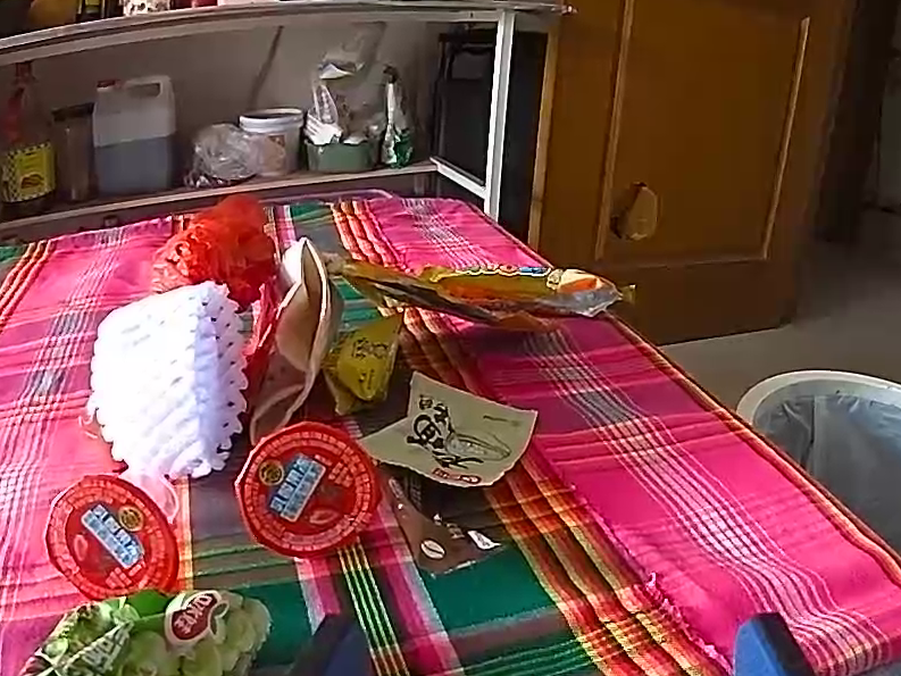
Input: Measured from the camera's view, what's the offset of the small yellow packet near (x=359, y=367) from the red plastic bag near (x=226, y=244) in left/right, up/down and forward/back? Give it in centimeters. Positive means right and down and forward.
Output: +5.6, +5.2, +2.3
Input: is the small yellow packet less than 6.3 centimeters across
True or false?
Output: true
